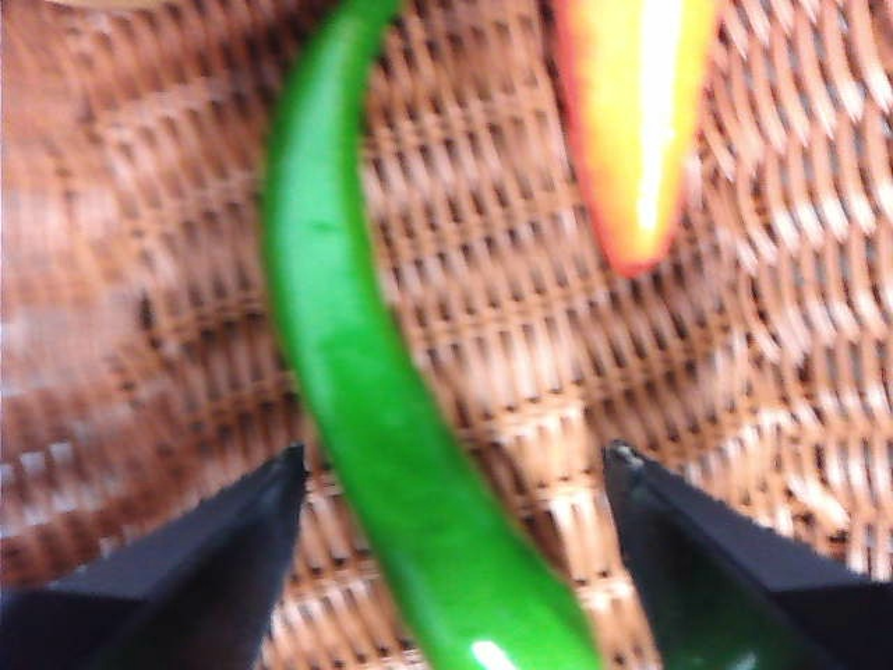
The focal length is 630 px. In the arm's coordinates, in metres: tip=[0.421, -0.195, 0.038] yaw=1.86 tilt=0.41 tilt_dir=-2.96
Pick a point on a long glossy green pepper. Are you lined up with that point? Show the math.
Long glossy green pepper: at (367, 418)
Spot straight below the gripper: (456, 464)
Gap right in the image ≈ -0.017 m
Gap up in the image ≈ 0.011 m
Image right, in the arm's axes = (cos(yaw), sin(yaw)) = (cos(1.86), sin(1.86)) = (-0.285, 0.958)
Image up, in the arm's axes = (-sin(yaw), cos(yaw)) = (-0.958, -0.285)
Move = gap right × image right + gap up × image up = -0.017 × (-0.285, 0.958) + 0.011 × (-0.958, -0.285) = (-0.006, -0.019) m
Target = tip + move = (0.421, -0.195) + (-0.006, -0.019) = (0.415, -0.214) m
Length of the move = √((-0.006)² + (-0.019)²) = 0.01992 m
Lined up (within 0.02 m)? 0.01992 < 0.02, so yes
